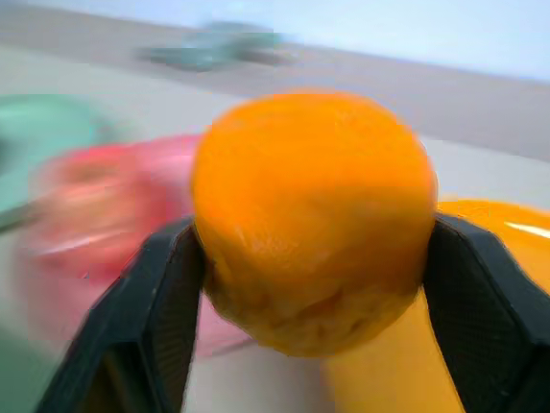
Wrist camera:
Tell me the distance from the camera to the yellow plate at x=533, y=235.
24.9 cm
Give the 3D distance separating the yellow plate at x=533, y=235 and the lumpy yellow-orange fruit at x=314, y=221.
24.0 cm
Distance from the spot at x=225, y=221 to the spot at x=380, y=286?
3.5 cm
